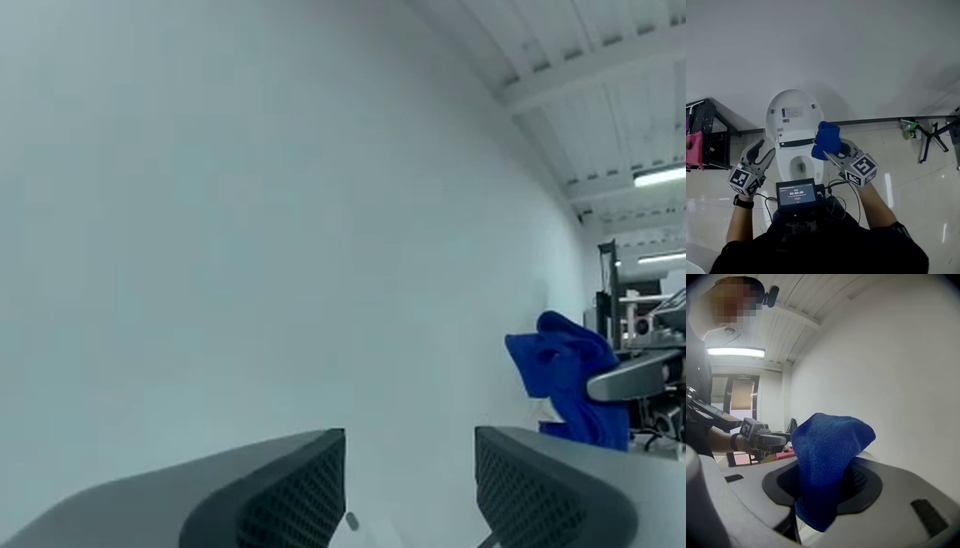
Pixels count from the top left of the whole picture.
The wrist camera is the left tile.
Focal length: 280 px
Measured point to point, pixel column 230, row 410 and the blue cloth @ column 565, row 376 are 48.0 cm apart.
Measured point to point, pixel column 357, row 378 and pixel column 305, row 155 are 51.6 cm apart.
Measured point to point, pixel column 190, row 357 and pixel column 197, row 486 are 43.3 cm apart.
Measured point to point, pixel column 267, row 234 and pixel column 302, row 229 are 7.4 cm apart.
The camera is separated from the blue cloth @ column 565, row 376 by 18.9 cm.
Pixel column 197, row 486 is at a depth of 6.3 cm.
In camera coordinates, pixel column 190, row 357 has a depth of 43.5 cm.
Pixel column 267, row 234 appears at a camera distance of 55.7 cm.
